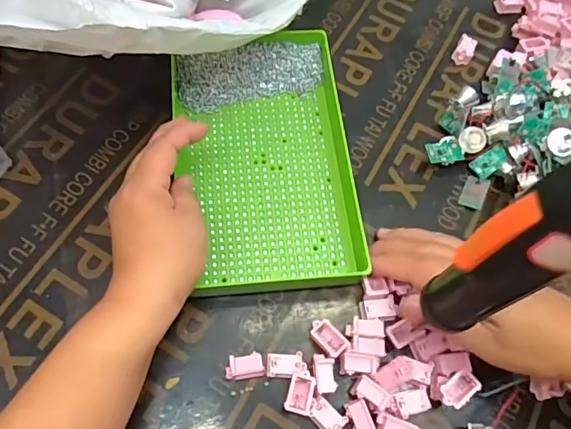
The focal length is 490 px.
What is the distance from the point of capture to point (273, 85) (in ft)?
1.521

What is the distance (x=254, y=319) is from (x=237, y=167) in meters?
0.134

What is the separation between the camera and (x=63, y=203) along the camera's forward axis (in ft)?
1.357

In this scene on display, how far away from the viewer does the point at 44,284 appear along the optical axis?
384mm

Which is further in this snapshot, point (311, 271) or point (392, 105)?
point (392, 105)

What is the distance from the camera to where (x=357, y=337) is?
14.79 inches

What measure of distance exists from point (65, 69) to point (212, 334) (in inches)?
11.74

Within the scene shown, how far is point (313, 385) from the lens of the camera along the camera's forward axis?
0.361m

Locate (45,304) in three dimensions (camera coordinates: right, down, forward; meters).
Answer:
(-0.191, 0.072, 0.377)

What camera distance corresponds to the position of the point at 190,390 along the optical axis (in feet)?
1.196

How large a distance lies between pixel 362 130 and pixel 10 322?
0.350m

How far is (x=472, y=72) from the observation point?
51.6cm

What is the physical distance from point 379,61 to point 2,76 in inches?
14.85

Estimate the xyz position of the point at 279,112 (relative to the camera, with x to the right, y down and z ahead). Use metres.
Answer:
(-0.005, -0.096, 0.459)

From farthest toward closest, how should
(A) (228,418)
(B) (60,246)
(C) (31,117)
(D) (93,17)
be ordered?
(C) (31,117), (B) (60,246), (A) (228,418), (D) (93,17)

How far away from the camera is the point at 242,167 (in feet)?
1.418

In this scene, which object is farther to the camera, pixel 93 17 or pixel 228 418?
pixel 228 418

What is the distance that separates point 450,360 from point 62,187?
0.352 metres

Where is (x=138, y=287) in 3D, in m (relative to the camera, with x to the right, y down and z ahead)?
(-0.094, 0.046, 0.305)

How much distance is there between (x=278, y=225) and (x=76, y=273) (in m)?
0.170

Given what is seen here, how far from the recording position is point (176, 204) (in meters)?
0.336

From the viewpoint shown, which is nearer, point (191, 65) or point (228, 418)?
point (228, 418)

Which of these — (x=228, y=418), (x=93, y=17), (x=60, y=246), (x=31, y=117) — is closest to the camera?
(x=93, y=17)
